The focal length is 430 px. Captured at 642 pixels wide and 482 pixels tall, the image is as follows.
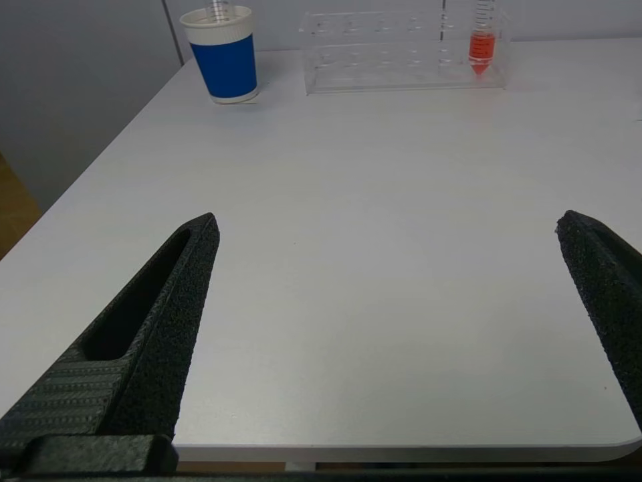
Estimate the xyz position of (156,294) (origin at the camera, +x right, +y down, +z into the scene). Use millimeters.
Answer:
(-35, 11, 95)

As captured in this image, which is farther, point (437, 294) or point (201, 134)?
point (201, 134)

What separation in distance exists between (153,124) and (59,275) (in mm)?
239

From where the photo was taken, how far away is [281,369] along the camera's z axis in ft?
0.821

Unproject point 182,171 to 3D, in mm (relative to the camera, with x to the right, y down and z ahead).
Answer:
(-132, -67, 426)

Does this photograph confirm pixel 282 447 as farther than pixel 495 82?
No

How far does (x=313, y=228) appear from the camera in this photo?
13.37 inches

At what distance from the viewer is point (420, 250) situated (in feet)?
1.010

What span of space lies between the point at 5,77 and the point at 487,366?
0.927 meters

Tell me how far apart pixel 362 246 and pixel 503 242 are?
0.103 metres

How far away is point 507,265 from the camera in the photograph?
288 millimetres

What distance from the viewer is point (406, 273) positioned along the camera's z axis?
29.4cm

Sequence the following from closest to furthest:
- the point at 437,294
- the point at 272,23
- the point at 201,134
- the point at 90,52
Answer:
the point at 437,294, the point at 201,134, the point at 272,23, the point at 90,52

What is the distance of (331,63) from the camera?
1.753 feet

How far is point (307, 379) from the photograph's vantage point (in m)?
0.243

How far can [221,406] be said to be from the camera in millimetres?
238

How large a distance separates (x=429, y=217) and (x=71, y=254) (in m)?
0.280

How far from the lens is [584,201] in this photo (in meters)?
0.328

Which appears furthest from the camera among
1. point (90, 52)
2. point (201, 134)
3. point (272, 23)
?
point (90, 52)

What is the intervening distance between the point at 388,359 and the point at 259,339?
0.079m

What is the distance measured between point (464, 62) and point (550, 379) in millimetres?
415

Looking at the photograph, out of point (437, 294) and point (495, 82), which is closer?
point (437, 294)

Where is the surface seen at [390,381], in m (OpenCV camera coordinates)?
(0.038, 0.077, 0.235)
